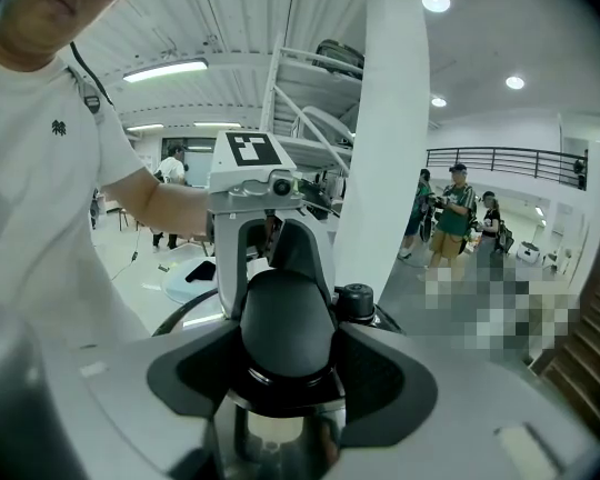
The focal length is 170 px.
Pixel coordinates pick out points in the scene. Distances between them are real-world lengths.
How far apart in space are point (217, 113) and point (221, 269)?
5043 mm

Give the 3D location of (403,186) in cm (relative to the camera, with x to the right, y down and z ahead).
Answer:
(45.0, -23.3, 65.2)

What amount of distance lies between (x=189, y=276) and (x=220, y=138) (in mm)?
852

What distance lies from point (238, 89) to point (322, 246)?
12.470 feet

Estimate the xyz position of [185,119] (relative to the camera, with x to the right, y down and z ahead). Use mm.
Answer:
(-3176, -3421, 3524)

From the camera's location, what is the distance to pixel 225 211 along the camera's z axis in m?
0.149

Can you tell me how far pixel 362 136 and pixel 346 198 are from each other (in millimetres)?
304

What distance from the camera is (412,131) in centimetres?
57.4

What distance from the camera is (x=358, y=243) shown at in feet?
2.398

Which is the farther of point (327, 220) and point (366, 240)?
point (327, 220)

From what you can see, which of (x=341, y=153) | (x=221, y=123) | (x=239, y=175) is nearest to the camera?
(x=239, y=175)

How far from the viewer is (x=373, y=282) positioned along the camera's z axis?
31.73 inches

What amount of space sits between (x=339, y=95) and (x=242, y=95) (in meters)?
2.972

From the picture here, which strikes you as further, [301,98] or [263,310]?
[301,98]

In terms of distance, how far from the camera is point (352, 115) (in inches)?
43.17

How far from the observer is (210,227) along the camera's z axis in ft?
0.553

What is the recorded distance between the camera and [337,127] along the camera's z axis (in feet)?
2.844

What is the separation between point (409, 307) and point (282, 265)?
79.77 inches

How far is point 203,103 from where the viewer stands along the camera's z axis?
2937 millimetres

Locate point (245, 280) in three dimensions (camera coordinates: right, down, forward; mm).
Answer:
(-40, 29, 116)

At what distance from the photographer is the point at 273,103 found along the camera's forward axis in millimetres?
1097

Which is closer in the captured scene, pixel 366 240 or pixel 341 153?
pixel 366 240

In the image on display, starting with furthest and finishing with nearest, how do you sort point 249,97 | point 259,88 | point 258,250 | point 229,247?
point 249,97 > point 259,88 > point 258,250 > point 229,247
